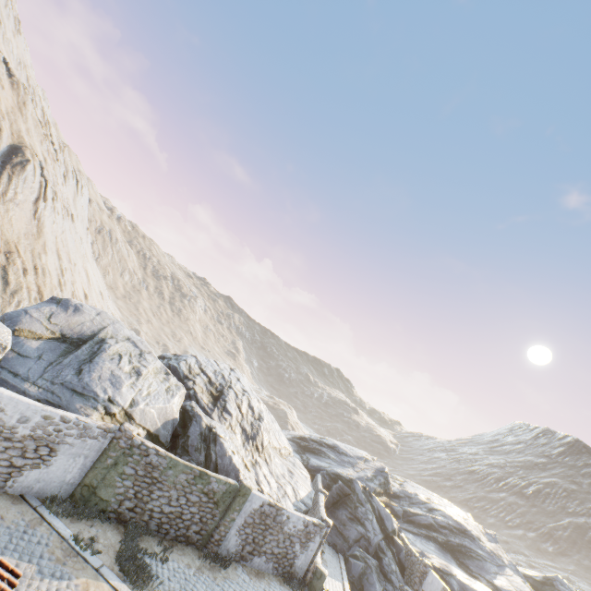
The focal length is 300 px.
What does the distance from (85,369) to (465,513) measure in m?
42.8

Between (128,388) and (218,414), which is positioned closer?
(128,388)

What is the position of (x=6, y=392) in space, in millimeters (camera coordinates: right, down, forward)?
(-9766, 3287, 9969)

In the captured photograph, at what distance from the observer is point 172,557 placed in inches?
480

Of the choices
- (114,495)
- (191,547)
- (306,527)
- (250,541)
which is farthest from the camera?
(306,527)

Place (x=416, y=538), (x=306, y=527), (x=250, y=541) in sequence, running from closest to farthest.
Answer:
(x=250, y=541) → (x=306, y=527) → (x=416, y=538)

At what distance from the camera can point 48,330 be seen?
14.6 m

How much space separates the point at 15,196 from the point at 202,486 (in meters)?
33.1

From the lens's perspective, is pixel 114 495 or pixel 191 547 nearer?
pixel 114 495

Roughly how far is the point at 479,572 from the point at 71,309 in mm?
39763

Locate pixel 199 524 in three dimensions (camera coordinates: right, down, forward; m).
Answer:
(-4.43, 10.50, 13.57)

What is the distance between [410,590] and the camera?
68.1 feet

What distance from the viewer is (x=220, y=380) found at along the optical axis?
990 inches

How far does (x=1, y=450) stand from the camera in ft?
33.0

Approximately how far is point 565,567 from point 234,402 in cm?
9470

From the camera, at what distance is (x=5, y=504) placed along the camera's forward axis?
9891 millimetres

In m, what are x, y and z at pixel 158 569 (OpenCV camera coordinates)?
(-5.21, 10.39, 11.22)

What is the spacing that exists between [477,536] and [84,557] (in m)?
37.9

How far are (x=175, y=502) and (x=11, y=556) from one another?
18.6ft

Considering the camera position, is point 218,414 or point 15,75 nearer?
point 218,414

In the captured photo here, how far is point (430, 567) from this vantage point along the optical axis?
70.0ft

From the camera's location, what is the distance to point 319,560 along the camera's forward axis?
17250 mm

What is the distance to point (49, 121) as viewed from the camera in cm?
5381
